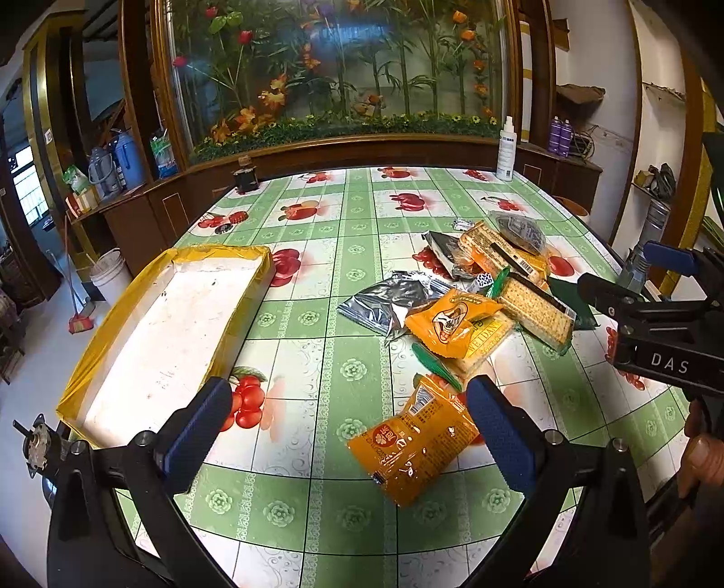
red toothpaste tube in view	no
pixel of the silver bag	(385,301)
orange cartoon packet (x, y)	(447,323)
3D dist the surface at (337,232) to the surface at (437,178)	338 mm
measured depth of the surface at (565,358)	214 mm
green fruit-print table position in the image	(316,353)
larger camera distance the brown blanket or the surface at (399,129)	brown blanket not visible
